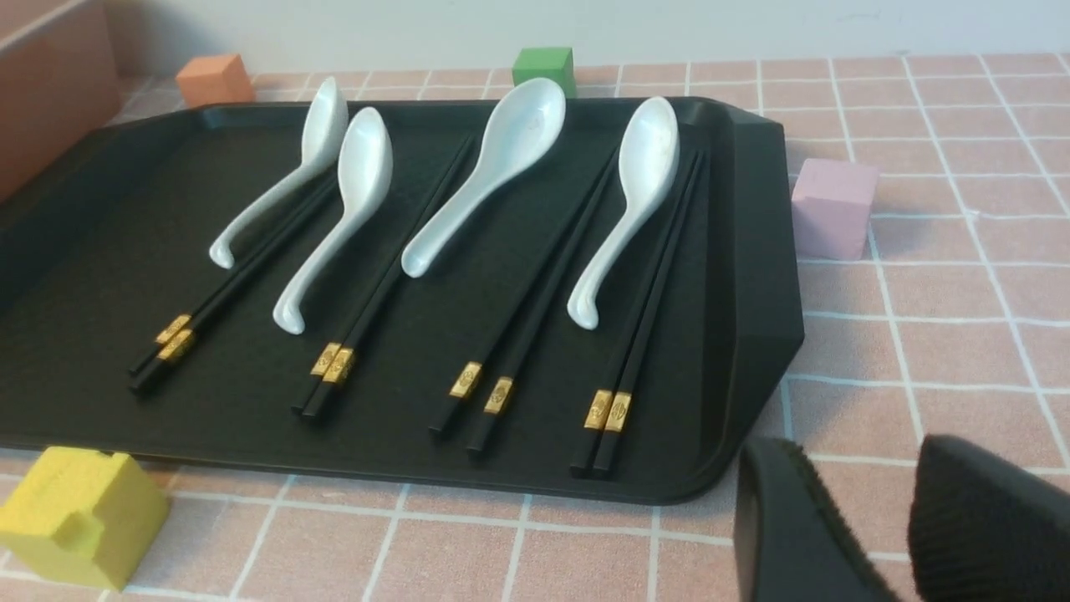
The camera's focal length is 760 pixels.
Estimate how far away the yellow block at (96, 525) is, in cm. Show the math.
True size ≈ 4.8 cm
Edge pixels: (27, 471), (141, 560)
Size in the image = √((141 − 27)² + (560 − 471)²) = 145 px
Depth = focal length × true size ÷ size in the image = 760 × 4.8 ÷ 145 = 25.2 cm
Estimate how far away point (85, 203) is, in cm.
43.8
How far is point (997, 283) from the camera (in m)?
0.343
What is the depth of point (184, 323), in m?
0.359
